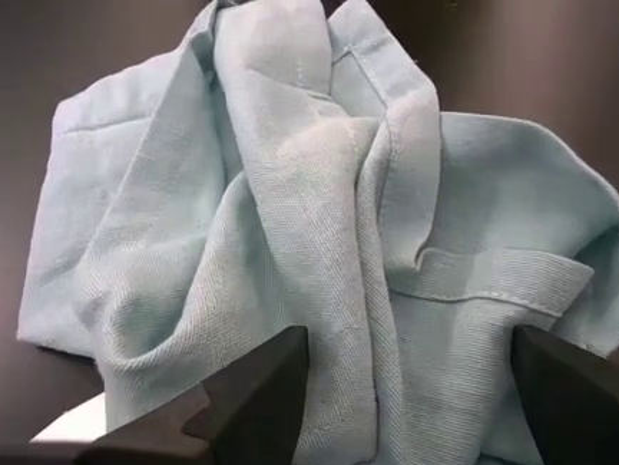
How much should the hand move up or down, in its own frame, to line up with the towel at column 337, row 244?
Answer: Around 21 mm up, I think.
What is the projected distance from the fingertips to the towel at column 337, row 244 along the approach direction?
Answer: Around 12 mm to go.
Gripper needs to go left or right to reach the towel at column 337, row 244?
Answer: Left, judging by the image.
